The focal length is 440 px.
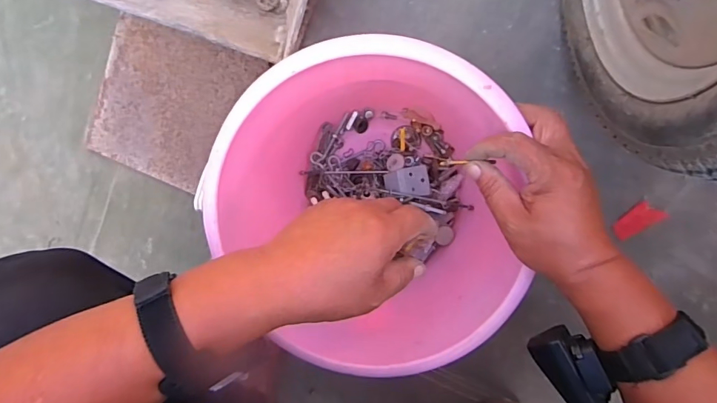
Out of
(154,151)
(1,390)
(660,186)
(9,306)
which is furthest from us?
(154,151)

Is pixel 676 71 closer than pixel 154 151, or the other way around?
pixel 676 71

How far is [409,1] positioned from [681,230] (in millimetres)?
477

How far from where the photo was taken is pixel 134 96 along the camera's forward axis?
0.637 m

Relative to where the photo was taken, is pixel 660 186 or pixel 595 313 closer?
pixel 595 313

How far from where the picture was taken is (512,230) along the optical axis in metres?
0.334

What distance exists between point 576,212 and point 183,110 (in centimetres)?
54.2

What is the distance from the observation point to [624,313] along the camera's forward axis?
0.303 metres

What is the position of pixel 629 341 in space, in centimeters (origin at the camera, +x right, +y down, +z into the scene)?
(18.6, 9.6, 29.9)

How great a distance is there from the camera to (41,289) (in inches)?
12.21

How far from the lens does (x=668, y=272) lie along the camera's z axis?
591 mm

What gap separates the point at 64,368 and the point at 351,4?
1.714 ft

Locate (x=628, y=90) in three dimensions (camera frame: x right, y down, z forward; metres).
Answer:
(0.260, -0.107, 0.421)

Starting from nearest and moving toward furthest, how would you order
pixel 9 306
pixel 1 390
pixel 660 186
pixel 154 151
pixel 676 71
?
pixel 1 390, pixel 9 306, pixel 676 71, pixel 660 186, pixel 154 151

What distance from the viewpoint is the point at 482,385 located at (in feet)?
2.082

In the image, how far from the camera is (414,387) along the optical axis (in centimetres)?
66.1

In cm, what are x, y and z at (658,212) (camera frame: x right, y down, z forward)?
(39.8, 1.5, 58.1)

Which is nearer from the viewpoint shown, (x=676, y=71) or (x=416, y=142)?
(x=676, y=71)

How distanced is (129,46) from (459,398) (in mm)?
695

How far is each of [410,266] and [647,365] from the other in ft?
0.554

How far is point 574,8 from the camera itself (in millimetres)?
510

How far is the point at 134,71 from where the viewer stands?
63.1 cm

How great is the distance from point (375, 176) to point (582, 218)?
303mm
